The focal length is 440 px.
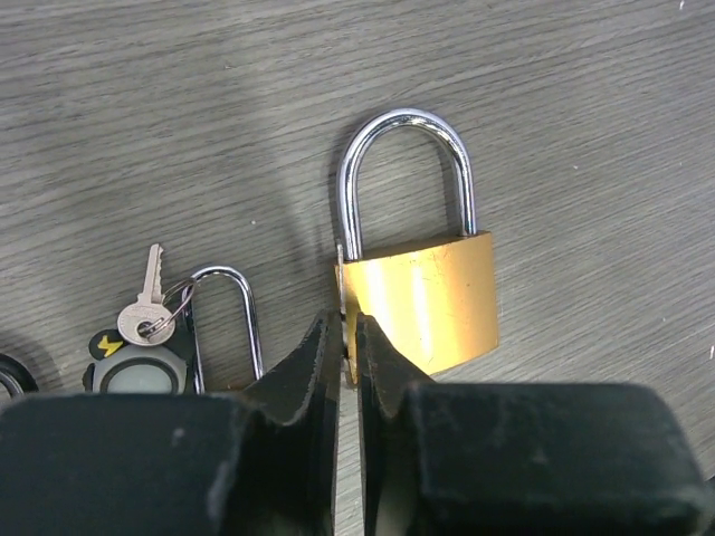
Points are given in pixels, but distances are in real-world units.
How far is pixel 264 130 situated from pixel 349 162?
31 mm

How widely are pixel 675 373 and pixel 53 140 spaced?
319 millimetres

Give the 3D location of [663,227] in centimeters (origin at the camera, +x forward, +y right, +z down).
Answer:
(22.6, 15.9, -2.3)

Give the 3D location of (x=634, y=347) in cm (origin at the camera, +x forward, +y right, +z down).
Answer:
(23.7, 15.0, 4.2)

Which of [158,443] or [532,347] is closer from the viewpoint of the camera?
[158,443]

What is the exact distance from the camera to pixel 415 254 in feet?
0.52

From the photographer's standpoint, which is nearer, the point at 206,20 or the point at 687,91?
the point at 206,20

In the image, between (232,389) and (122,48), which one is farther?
(232,389)

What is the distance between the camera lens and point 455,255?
0.17 m

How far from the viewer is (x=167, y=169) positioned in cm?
14.0

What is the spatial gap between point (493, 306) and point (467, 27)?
109 mm

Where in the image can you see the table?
[581, 134]

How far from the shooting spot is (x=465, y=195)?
0.556 ft

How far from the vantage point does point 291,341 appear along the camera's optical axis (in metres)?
0.17

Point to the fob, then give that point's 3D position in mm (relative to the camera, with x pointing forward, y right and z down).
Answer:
(136, 366), at (129, -66, 29)

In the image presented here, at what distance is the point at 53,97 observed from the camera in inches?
4.96

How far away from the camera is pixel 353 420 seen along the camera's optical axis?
7.25 inches

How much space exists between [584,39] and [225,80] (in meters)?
0.15

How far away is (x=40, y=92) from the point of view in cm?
12.5
